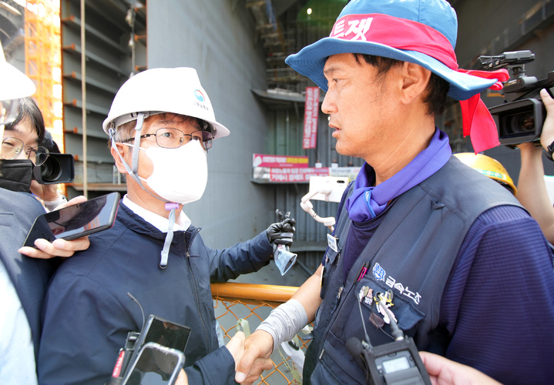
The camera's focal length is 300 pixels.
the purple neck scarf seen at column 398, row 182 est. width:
7.5 centimeters
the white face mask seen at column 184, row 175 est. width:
13.7 centimeters
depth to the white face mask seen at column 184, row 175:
61.4 centimeters
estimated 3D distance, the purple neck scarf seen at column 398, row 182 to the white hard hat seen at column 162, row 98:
46.1 centimeters
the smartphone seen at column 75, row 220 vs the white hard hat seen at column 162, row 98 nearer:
The smartphone
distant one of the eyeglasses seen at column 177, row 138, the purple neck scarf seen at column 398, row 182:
The eyeglasses
